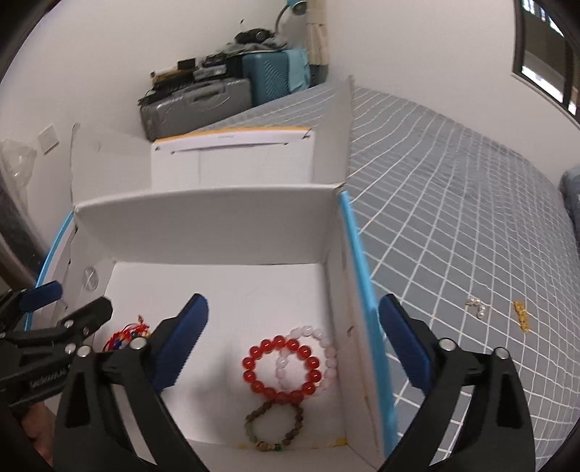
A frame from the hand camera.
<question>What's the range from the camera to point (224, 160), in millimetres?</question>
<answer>It's 394 millimetres away.</answer>
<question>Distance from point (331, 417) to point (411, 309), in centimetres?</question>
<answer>Somewhere around 15.9 centimetres.</answer>
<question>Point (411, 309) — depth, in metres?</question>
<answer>It's roughly 0.241 metres from the lens.</answer>
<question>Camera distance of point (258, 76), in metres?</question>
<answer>Point (258, 76) sits about 0.776 metres away.</answer>
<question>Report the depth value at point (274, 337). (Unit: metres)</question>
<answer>Roughly 0.220 metres.</answer>
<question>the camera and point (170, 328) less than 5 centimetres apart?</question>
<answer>nope</answer>
